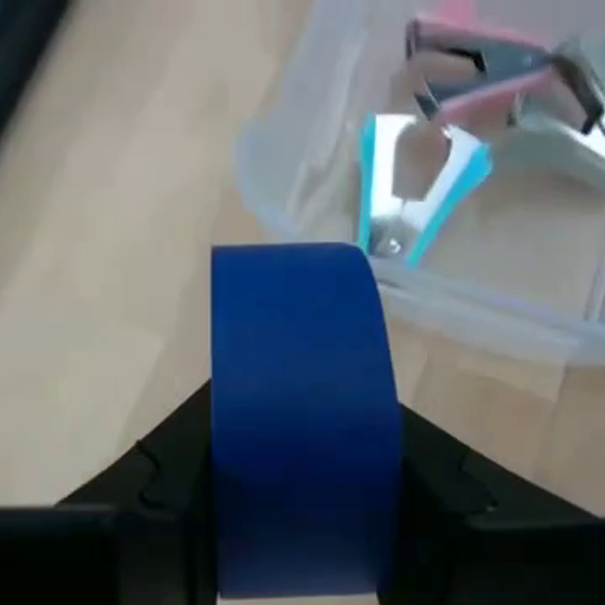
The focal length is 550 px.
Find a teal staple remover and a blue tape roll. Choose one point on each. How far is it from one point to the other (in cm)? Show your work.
Teal staple remover: at (439, 190), depth ≈ 18.9 cm
Blue tape roll: at (299, 387), depth ≈ 7.4 cm
Gap across the image ≈ 8.1 cm
Depth gap = 18.9 − 7.4 = 11.5 cm
Distance = √(gap across the image² + depth gap²) = √(8.1² + 11.5²) = 14.1 cm
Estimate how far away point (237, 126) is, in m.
0.224
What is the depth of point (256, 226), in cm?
21.5
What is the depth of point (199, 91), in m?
0.229
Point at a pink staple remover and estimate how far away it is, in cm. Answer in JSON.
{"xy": [481, 59], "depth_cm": 19.5}
